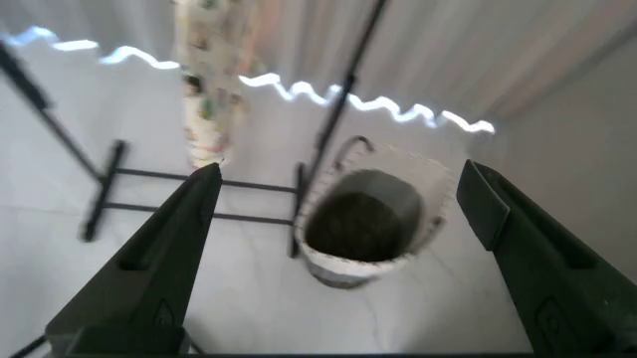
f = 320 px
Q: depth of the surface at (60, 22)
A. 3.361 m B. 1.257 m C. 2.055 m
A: B. 1.257 m
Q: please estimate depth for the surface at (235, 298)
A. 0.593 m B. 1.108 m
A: B. 1.108 m
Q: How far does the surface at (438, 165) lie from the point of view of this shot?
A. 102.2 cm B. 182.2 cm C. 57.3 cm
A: A. 102.2 cm
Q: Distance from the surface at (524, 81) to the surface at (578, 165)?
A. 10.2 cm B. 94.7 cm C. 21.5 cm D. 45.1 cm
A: D. 45.1 cm
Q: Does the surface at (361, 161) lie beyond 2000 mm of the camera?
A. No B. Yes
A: A. No
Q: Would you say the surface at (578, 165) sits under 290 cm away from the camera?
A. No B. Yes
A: B. Yes
